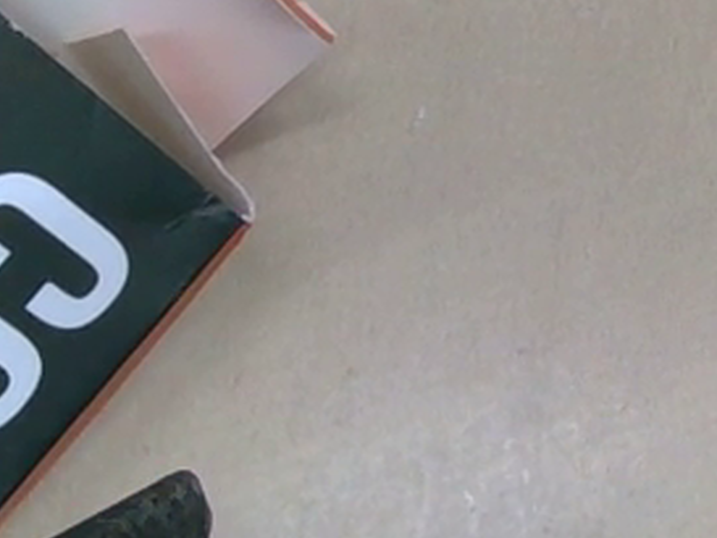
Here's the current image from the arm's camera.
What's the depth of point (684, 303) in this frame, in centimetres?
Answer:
About 29.7cm from the camera.
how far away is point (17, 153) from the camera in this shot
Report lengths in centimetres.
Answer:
Roughly 19.3cm.
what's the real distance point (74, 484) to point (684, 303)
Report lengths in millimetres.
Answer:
158mm or so.
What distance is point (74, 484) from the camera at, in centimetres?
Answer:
Maybe 25.1cm.
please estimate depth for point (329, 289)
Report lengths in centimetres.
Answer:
Looks like 26.6cm.
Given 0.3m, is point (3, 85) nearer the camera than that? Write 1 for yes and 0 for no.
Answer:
1
